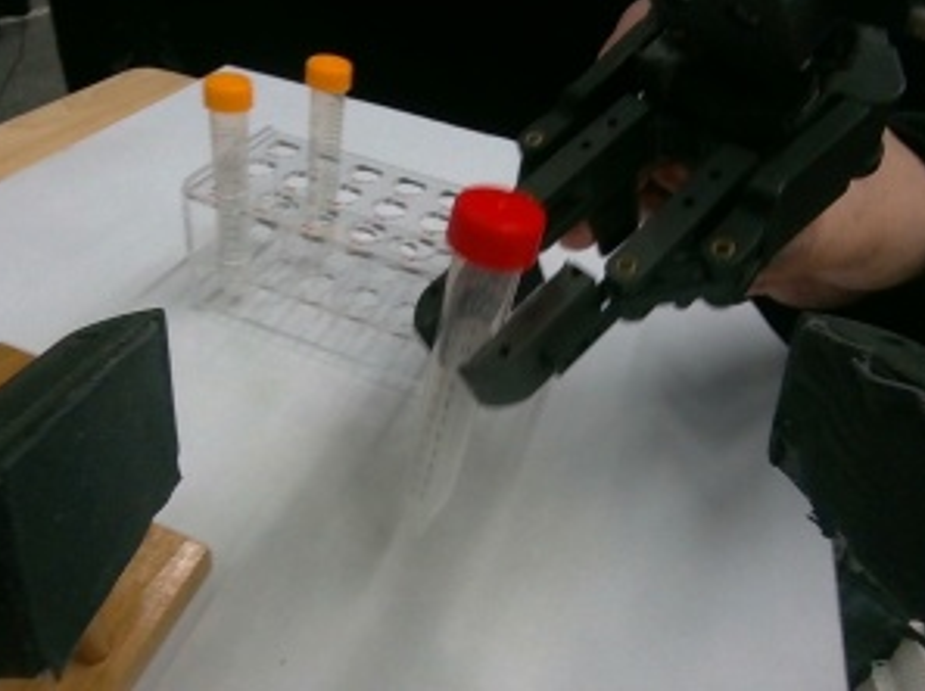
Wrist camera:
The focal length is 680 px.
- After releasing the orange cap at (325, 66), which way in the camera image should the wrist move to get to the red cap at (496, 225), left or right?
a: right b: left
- a
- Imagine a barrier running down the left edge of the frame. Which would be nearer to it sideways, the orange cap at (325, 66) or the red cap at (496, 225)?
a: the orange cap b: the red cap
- a
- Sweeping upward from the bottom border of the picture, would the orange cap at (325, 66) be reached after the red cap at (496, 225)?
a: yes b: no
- a
